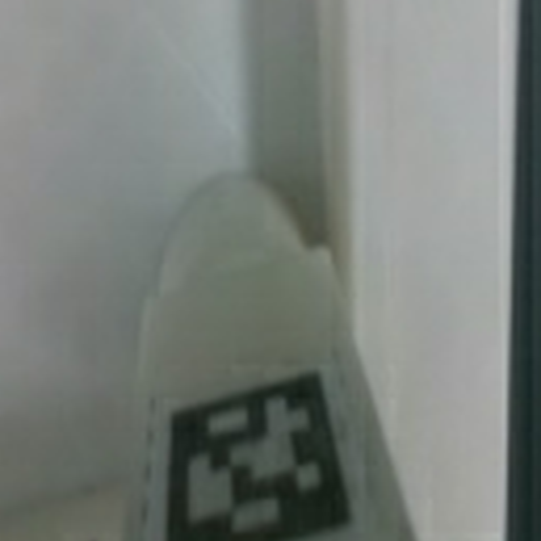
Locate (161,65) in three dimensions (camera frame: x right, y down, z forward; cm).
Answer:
(-2.1, -2.2, 12.5)

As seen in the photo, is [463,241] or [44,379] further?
[44,379]

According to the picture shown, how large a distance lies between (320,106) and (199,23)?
0.025 m

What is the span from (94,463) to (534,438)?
99mm

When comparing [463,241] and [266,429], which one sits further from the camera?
[463,241]

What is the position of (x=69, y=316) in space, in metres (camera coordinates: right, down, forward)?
(-0.040, 0.005, 0.131)

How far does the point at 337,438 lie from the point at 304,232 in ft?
0.173

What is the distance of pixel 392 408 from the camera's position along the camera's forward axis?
0.117 metres

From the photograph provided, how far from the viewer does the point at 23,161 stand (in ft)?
0.408

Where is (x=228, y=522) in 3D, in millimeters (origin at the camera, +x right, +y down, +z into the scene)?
(-5, 16, 73)

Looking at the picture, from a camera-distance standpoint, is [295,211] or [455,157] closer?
[455,157]

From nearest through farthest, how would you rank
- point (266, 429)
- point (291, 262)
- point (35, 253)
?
point (266, 429) < point (291, 262) < point (35, 253)

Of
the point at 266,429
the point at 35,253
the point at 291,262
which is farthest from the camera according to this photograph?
the point at 35,253

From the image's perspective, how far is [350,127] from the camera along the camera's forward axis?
0.106 meters

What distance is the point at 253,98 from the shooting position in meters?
0.128

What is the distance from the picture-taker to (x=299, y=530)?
0.073 m

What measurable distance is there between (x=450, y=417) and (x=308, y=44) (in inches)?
1.84

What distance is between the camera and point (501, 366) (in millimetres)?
118

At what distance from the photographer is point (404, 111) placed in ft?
0.349

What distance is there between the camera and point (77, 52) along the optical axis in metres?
0.122

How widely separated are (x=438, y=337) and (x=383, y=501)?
0.147 ft

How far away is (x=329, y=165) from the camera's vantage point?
125mm

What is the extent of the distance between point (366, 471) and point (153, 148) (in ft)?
0.215
